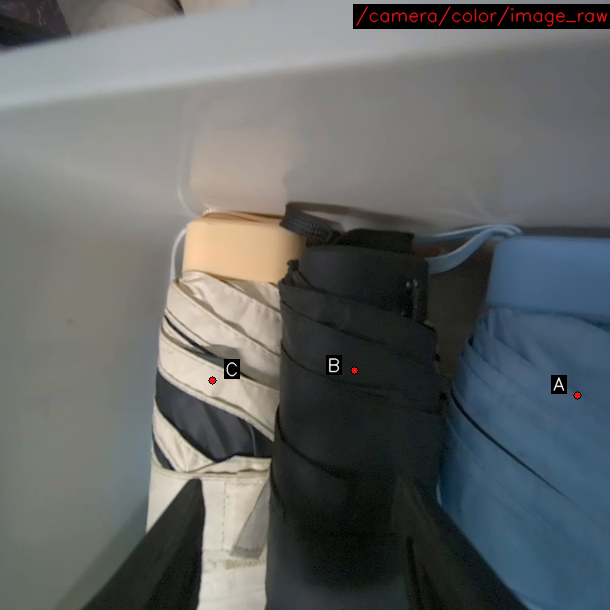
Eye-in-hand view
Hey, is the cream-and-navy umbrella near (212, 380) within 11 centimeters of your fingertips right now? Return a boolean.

True

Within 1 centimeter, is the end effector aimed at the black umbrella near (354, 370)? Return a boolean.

False

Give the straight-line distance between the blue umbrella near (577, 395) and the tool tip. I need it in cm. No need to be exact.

Roughly 8 centimeters.

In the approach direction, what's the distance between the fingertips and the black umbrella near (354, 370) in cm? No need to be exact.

Roughly 2 centimeters.

